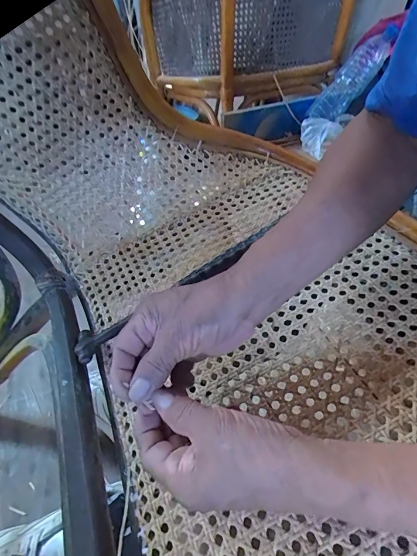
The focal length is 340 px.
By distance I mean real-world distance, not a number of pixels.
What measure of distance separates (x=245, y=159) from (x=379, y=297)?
0.948 ft

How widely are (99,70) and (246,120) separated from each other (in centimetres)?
48.3

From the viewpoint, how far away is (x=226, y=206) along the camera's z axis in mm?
476

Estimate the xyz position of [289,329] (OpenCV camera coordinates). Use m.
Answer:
(0.081, 0.052, 0.339)

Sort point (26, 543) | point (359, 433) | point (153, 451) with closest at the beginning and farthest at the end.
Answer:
point (153, 451), point (359, 433), point (26, 543)

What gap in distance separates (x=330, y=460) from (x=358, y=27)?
125.5 cm

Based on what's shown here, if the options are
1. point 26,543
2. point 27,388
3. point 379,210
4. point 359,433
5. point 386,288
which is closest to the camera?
point 359,433

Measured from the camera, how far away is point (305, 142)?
2.630ft

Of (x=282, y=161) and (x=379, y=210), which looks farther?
(x=282, y=161)

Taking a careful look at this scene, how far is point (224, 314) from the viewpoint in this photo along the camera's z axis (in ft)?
0.821

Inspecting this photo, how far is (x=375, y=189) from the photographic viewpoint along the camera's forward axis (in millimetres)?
283

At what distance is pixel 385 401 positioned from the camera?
273 mm

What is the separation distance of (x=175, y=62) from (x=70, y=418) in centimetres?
99.2

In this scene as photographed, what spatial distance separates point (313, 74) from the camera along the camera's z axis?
1.007 m

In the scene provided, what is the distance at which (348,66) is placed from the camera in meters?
0.822

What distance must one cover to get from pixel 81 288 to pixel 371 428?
376mm

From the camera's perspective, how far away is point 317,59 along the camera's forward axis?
0.993 metres

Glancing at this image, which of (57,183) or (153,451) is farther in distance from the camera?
(57,183)

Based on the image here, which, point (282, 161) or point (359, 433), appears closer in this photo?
point (359, 433)

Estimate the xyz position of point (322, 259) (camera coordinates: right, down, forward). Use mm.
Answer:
(95, -15, 280)

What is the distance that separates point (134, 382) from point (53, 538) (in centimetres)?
29.8

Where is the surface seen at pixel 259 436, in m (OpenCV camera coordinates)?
(0.032, 0.098, 0.207)

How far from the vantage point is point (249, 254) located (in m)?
0.273
